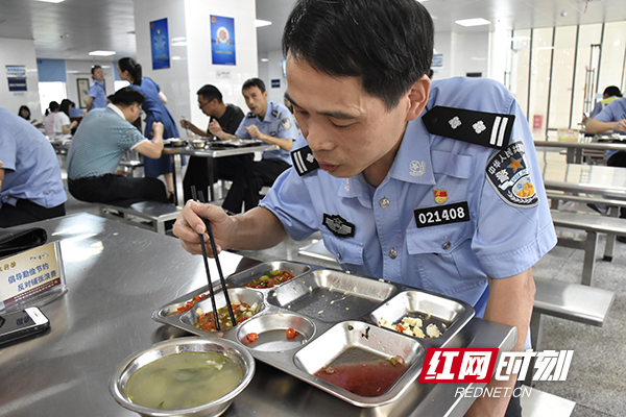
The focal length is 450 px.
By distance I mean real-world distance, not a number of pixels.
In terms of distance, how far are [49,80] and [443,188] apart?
20885mm

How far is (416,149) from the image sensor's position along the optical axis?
111 cm

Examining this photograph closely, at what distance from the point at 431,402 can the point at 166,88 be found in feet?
23.4

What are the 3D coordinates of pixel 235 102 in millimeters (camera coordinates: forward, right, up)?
(7223, -1243, 1694)

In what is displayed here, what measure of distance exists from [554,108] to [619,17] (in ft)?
10.8

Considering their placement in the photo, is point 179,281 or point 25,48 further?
point 25,48

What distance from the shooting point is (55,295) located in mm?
1136

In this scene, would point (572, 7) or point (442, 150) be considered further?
point (572, 7)

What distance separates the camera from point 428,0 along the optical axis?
29.8 ft

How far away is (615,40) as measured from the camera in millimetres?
12180

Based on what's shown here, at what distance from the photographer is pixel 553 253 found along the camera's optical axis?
3.67 m

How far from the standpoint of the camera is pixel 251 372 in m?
0.66

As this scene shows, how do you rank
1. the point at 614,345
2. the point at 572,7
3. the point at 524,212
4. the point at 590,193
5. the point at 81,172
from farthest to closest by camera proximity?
1. the point at 572,7
2. the point at 81,172
3. the point at 590,193
4. the point at 614,345
5. the point at 524,212

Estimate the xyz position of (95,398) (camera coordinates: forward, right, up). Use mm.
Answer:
(732, -353, -309)

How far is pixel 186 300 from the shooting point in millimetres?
1015

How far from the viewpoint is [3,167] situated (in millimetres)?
2572

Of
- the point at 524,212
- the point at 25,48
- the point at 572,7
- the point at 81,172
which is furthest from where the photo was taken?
the point at 25,48

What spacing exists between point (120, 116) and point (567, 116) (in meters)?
13.7

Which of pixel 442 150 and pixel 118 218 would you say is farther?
pixel 118 218

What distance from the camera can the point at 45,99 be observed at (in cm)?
1939

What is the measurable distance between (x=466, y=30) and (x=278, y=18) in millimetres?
5797

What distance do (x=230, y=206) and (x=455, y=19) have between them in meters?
9.22

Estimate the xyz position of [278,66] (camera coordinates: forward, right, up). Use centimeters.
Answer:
(1622, -126, 512)
